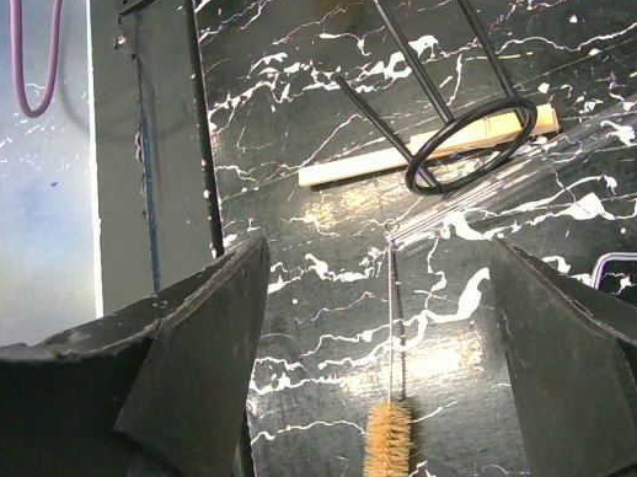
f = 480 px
- Estimate the camera's range to the wooden stick located at (492,132).
- Around 29.1 cm
- Is the gap between the fingertips and the tan-bristled brush located at (387,437) smaller than 37 cm? Yes or no?
- Yes
- Which way, and how far, should the hand shift sideways to be centered on the wooden stick located at (492,132)?
- 6.8 cm right
